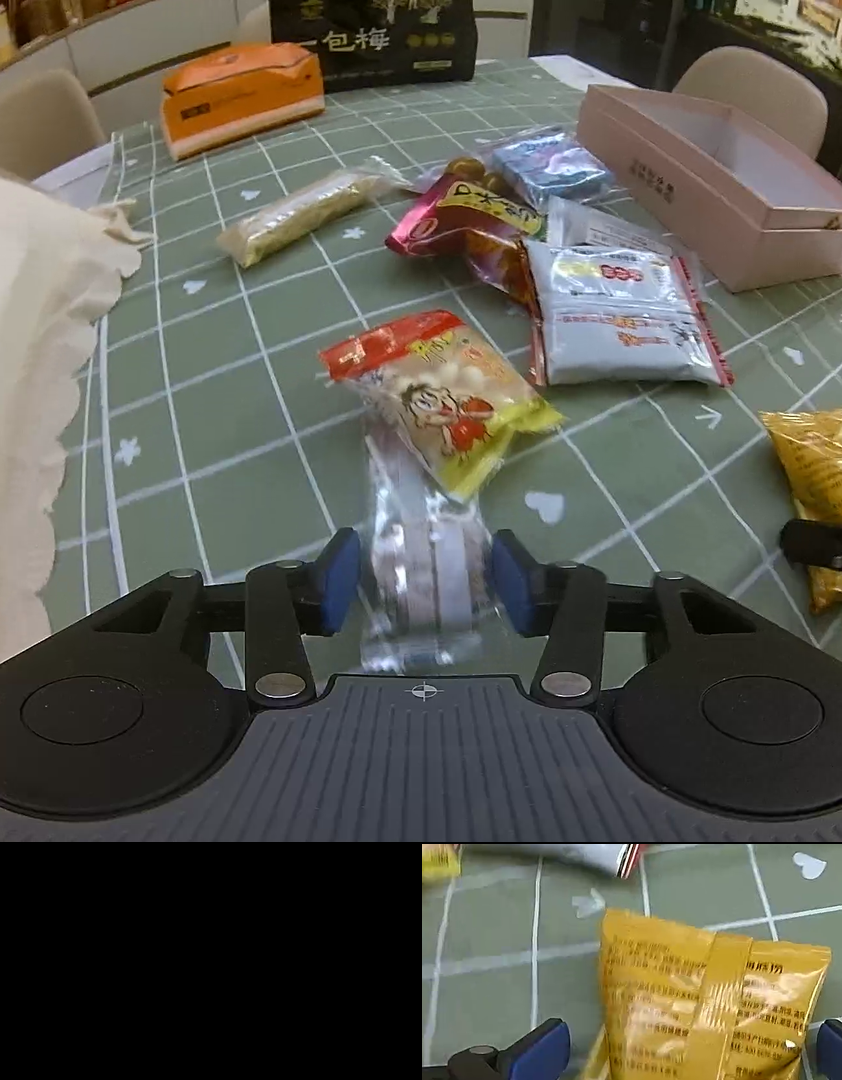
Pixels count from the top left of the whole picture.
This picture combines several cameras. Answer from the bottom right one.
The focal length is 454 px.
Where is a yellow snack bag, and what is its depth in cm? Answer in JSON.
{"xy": [696, 1037], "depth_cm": 13.3}
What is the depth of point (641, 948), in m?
0.15
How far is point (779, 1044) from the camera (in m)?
0.13
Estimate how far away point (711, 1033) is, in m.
0.13
